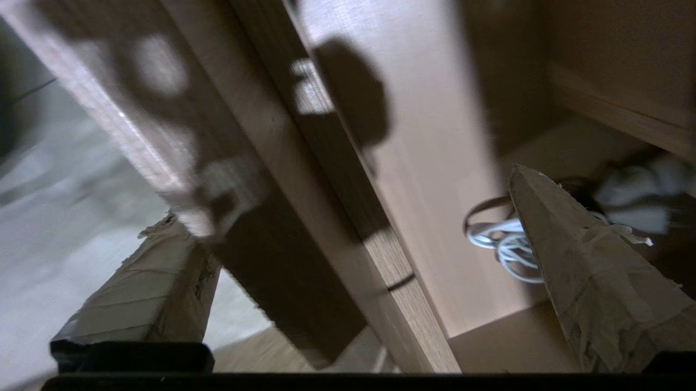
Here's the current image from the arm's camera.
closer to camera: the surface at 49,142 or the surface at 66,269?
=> The surface at 49,142
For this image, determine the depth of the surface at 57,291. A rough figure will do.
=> 26 inches
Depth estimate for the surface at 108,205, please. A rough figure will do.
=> 23 inches
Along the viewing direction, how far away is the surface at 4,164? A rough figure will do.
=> 21 inches
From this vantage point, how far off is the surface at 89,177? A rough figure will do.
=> 22 inches
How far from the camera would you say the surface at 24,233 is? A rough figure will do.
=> 23 inches
